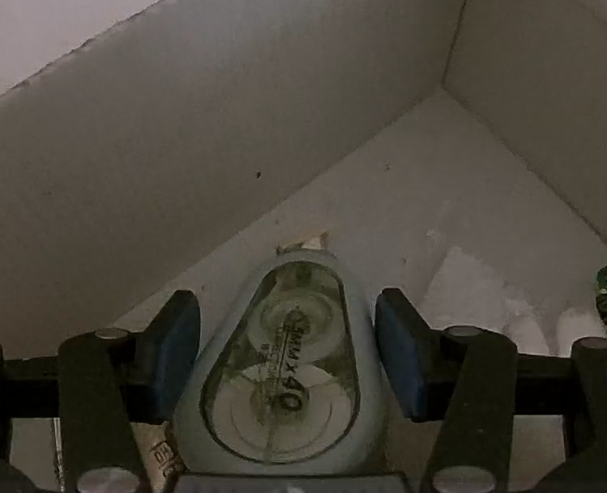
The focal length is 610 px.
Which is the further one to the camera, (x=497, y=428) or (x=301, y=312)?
(x=301, y=312)

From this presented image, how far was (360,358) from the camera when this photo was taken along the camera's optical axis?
142 millimetres

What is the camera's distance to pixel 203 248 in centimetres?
20.7

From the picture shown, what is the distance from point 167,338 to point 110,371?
0.025 meters

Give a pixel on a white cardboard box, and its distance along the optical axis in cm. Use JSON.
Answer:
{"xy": [148, 139], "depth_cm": 14.9}

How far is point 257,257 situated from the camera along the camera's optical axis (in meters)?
0.212

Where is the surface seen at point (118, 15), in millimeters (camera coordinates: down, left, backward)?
(-109, 89, -267)

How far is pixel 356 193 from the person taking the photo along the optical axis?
224 mm

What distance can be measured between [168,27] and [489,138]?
0.492 feet

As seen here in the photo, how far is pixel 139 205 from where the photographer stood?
0.548 feet

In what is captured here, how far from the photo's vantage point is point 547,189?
223 mm

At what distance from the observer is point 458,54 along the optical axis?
219 mm

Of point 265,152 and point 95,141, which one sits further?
point 265,152

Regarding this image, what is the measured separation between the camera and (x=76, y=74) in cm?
11.7

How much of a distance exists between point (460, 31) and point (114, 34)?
0.140 meters

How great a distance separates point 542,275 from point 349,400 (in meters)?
0.108

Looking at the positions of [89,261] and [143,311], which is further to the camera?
[143,311]

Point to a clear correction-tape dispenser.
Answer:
[286,366]

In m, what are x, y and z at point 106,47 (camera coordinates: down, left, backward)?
(-0.041, 0.041, -0.117)
